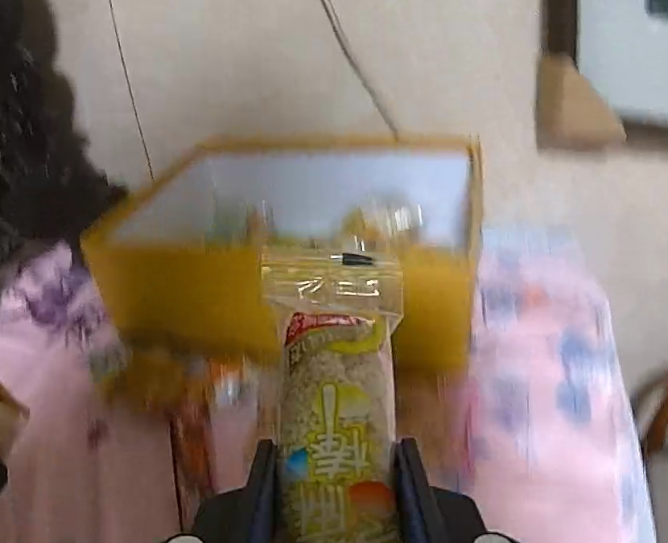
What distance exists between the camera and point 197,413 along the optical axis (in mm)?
356

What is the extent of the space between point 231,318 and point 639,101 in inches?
17.44

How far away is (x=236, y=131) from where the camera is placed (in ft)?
1.852

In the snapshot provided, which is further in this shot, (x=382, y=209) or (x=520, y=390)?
(x=382, y=209)

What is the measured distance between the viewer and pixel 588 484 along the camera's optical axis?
0.918 feet

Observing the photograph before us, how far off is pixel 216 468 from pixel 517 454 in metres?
0.215

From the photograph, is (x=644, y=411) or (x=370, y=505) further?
(x=644, y=411)

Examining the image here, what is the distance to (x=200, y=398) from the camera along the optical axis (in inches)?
14.59

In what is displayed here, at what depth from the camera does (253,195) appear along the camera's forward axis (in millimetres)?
580

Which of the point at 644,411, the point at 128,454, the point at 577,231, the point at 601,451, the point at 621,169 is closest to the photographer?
the point at 601,451

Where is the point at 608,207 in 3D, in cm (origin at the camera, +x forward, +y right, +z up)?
(52.0, 32.2, 8.3)

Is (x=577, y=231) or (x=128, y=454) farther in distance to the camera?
(x=577, y=231)

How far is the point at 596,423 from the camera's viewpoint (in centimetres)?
31.9

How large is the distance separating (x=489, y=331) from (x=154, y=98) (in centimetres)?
46.5

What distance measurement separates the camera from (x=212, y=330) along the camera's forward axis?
0.398 m

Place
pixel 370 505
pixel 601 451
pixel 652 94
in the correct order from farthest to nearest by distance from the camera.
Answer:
pixel 652 94 → pixel 601 451 → pixel 370 505

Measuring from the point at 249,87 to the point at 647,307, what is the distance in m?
0.583

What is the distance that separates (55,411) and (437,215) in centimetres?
43.0

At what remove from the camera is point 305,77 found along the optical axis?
0.512 metres

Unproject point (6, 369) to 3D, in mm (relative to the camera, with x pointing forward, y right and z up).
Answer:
(447, -359, -96)

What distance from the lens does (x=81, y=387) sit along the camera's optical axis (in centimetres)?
41.2

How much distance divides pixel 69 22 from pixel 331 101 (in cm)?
35.6

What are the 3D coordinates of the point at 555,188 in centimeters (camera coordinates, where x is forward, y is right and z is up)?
(52.4, 25.2, 10.0)
